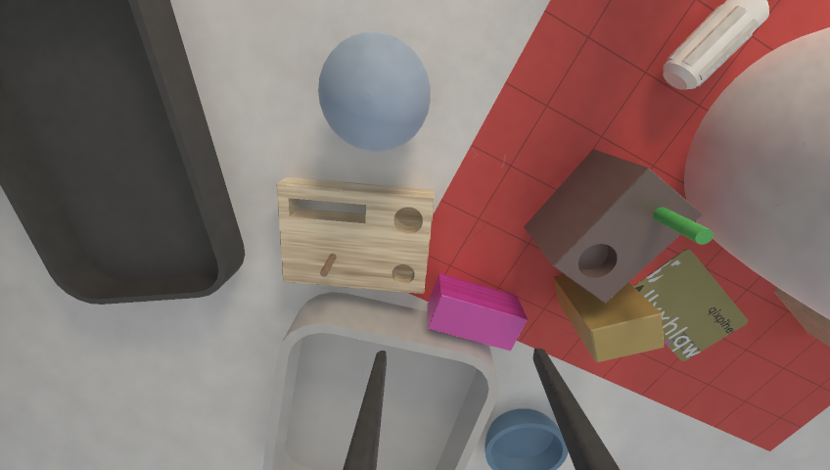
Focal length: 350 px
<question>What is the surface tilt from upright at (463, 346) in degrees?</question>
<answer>0</answer>
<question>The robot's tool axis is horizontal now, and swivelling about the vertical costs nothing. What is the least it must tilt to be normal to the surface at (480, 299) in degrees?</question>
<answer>0</answer>
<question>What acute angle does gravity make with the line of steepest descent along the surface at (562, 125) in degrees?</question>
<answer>90</answer>
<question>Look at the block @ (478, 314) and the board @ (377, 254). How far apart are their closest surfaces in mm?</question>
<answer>8</answer>
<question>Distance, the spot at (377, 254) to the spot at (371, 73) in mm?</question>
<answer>111</answer>
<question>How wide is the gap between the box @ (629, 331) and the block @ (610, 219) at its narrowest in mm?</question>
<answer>12</answer>
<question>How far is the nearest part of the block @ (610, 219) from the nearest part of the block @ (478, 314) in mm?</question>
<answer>43</answer>
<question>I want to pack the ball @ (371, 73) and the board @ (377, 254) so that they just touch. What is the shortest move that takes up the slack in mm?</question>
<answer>27</answer>
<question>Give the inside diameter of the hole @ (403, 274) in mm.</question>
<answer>15</answer>
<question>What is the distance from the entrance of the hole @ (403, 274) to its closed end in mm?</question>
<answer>11</answer>
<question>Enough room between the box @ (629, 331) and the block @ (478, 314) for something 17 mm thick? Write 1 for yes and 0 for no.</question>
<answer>1</answer>
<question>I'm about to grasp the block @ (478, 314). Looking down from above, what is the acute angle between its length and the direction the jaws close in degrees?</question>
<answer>19</answer>
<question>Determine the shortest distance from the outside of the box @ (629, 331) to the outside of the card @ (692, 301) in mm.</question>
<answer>9</answer>
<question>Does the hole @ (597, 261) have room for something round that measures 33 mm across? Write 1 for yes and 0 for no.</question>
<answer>0</answer>
